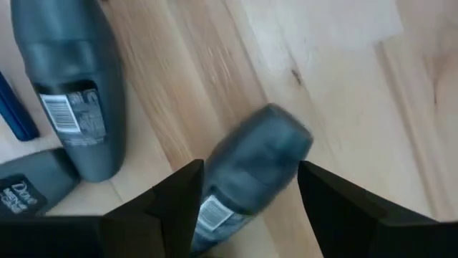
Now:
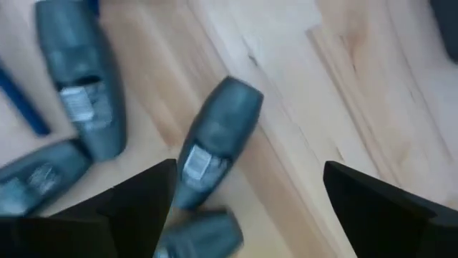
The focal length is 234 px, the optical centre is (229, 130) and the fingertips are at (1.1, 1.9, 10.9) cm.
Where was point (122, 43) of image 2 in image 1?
[132, 36]
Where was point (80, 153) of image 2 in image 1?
[65, 167]
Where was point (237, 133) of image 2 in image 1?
[267, 186]
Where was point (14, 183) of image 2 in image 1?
out of view
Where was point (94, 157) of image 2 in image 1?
[81, 175]
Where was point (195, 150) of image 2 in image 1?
[212, 199]
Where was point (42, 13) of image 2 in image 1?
out of view
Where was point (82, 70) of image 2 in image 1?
[71, 72]
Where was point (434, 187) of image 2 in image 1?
out of view
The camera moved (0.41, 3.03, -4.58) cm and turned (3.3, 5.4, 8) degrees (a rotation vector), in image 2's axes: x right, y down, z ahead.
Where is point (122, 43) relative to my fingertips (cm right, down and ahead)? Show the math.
In image 1: (132, 36)
Lens distortion: small
Corrected for the turn = (132, 36) rotated by (-3.3, -5.4, -8) degrees = (96, 63)
Parallax in x = 96 − 122 = -26 px
Pixels from centre = 96 − 229 = -133 px
Depth = (focal length × move right − pixels from centre × move ahead) / parallax = (234 × 0.41 − (-133) × (-4.58)) / (-26) = (95.94 − 609.14) / (-26) = -513.2 / (-26) = 19.7 cm
Right of the camera ≈ -9.2 cm
Down from the camera ≈ -7.4 cm
From the fingertips = (right, down, depth) − fingertips = (-9.2, -7.4, 19.7) − (1.1, 1.9, 10.9) = (-10.3, -9.3, 8.8) cm
Would the fingertips close on that exact spot? no
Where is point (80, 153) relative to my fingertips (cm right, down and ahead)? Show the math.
In image 1: (65, 167)
Lens distortion: small
Corrected for the turn = (65, 167) rotated by (-3.3, -5.4, -8) degrees = (36, 211)
Parallax in y = 211 − 153 = 58 px
Pixels from centre = 211 − 130 = 81 px
Depth = (focal length × move down − pixels from centre × move ahead) / parallax = (234 × 3.03 − 81 × (-4.58)) / 58 = (709.02 − (-370.98)) / 58 = 1080 / 58 = 18.6 cm
Right of the camera ≈ -12.0 cm
Down from the camera ≈ 1.9 cm
From the fingertips = (right, down, depth) − fingertips = (-12.0, 1.9, 18.6) − (1.1, 1.9, 10.9) = (-13.1, 0.0, 7.7) cm
Would the fingertips close on that exact spot? no
